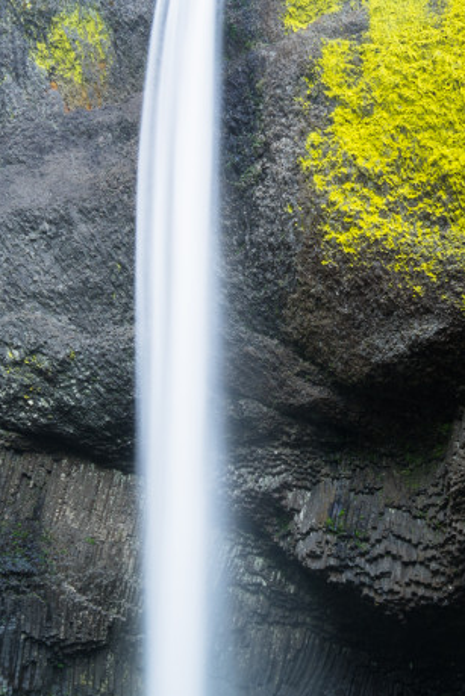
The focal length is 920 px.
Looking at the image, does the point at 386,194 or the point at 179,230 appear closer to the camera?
the point at 386,194

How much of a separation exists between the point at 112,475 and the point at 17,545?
245cm

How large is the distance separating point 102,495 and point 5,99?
894cm

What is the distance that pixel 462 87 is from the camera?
1686 cm

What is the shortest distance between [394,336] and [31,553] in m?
8.75

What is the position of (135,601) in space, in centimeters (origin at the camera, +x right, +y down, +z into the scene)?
(-204, 529, 1894)

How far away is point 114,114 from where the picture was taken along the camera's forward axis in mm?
21337

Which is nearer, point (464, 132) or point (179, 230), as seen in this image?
point (464, 132)

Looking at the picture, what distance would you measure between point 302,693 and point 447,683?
120 inches

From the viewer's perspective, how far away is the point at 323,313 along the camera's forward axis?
1691 cm

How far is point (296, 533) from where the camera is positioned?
17.9m

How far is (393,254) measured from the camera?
52.9ft

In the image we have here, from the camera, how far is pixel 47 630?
1860cm

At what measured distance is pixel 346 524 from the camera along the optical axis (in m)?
17.5

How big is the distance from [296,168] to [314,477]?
5890 mm

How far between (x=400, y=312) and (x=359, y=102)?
13.0 feet

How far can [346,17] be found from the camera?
18.1 m

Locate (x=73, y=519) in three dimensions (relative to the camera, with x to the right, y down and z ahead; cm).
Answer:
(-334, 365, 1954)

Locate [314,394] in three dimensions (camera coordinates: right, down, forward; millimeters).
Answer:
(1567, 895, 17589)

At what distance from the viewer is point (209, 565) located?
18.9 metres
